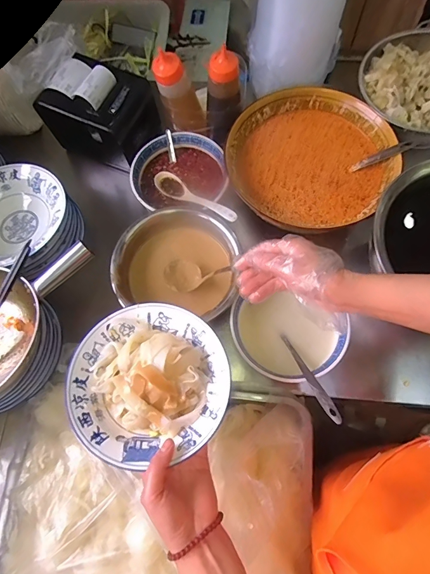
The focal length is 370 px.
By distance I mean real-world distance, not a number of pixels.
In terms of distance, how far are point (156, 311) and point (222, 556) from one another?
0.939 ft

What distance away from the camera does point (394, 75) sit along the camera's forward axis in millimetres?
675

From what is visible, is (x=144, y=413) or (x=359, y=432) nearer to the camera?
(x=144, y=413)

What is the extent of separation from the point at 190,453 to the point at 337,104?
640 mm

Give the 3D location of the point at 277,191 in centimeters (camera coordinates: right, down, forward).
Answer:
(11.0, -16.9, 65.4)

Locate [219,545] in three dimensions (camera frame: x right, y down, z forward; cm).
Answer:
(0.5, 27.7, 39.9)

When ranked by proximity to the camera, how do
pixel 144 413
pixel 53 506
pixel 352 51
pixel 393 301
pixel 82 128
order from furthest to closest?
pixel 352 51 → pixel 82 128 → pixel 53 506 → pixel 144 413 → pixel 393 301

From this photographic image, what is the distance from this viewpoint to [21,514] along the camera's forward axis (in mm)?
514

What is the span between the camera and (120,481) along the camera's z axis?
0.479 meters

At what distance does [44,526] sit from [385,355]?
59.0 cm

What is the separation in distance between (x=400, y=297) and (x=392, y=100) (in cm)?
44.9

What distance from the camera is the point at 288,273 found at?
0.434 meters

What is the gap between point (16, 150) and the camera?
80.7 centimetres

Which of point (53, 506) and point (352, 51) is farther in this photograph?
point (352, 51)

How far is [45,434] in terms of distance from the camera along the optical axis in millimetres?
545

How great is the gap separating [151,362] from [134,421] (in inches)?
2.86

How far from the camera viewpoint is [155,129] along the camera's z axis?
797 mm

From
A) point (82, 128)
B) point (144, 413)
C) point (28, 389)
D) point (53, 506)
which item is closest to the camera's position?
point (144, 413)

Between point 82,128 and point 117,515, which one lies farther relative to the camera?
point 82,128

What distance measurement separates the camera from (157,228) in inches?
24.50

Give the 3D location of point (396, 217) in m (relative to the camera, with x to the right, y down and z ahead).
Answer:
(0.336, -0.128, 0.687)

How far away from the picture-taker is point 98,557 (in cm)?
47.2

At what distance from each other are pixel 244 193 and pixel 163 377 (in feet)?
1.133
